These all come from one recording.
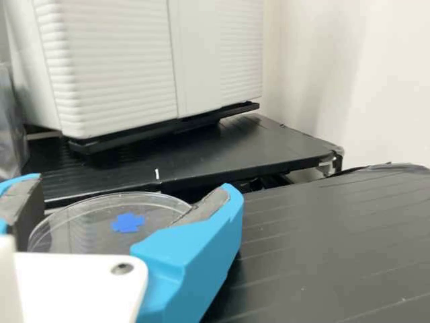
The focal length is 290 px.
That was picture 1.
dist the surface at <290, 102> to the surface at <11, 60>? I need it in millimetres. 393 millimetres
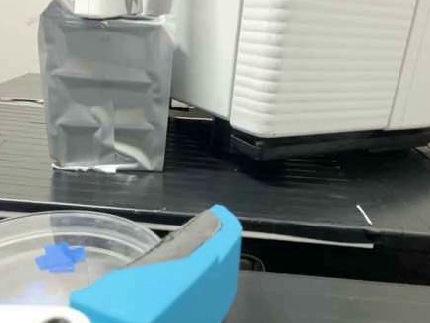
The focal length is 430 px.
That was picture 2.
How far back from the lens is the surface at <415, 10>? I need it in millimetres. 330 millimetres
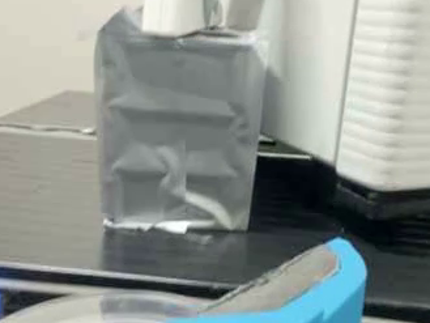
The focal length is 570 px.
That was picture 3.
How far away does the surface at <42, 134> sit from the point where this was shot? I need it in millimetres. 561 millimetres
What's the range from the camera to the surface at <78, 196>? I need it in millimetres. 396 millimetres
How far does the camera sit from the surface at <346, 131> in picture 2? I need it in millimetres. 339 millimetres
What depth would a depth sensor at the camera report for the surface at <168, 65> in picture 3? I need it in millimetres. 320 millimetres
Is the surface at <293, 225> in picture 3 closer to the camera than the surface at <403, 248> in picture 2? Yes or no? No
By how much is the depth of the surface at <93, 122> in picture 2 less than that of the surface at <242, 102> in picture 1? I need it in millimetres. 171 millimetres
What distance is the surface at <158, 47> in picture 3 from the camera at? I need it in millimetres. 318 millimetres
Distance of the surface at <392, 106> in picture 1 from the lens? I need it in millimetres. 325 millimetres
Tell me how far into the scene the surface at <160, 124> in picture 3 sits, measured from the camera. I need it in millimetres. 329 millimetres
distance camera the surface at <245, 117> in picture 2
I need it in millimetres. 311 millimetres
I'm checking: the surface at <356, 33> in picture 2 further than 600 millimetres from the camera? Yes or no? No
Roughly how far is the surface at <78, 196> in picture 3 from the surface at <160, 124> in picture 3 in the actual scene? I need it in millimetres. 100 millimetres
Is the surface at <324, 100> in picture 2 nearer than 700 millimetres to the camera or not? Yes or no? Yes
